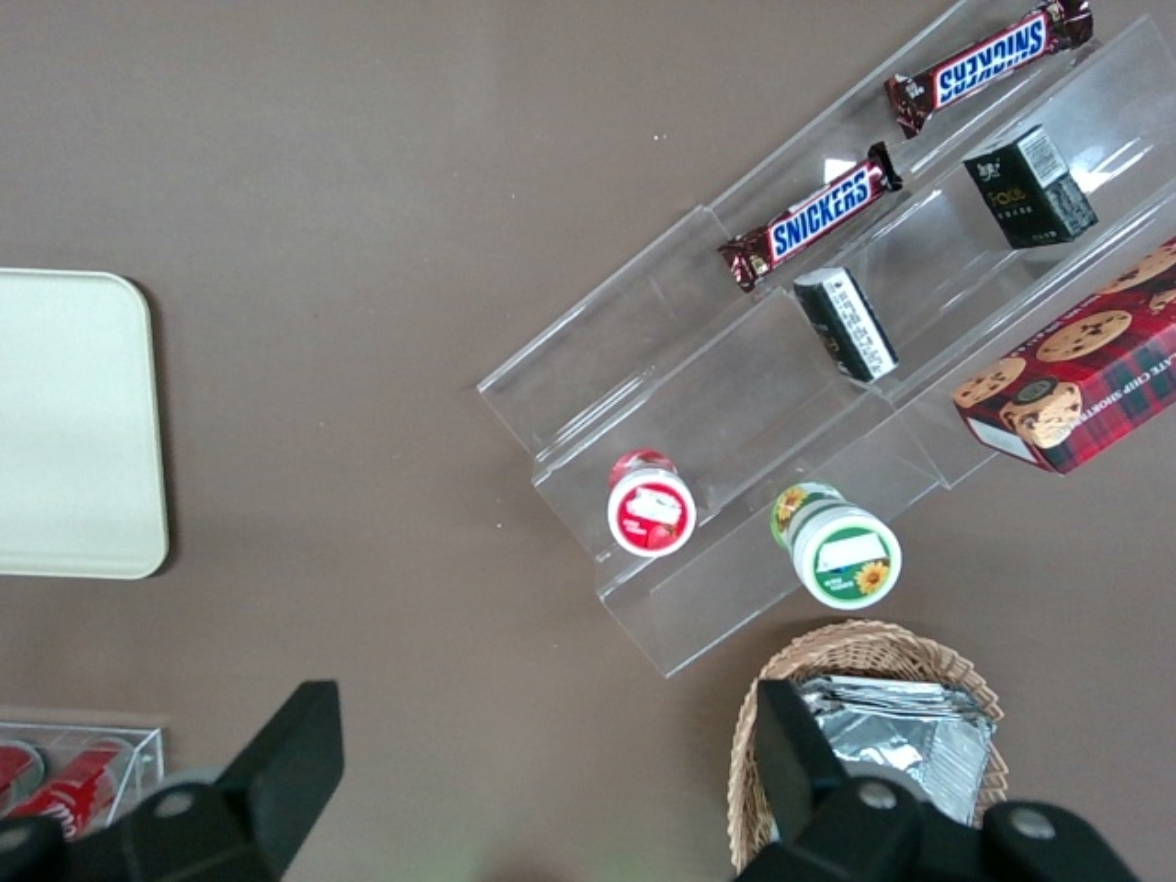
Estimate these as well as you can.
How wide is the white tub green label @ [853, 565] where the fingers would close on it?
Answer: Close to 0.037 m.
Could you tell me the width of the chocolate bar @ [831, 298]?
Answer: That'd be about 0.035 m.
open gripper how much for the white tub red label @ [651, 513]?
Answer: Somewhere near 0.048 m.
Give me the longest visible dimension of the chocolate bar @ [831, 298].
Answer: Looks like 0.076 m.
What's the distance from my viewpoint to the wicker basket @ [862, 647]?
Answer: Maybe 0.621 m.
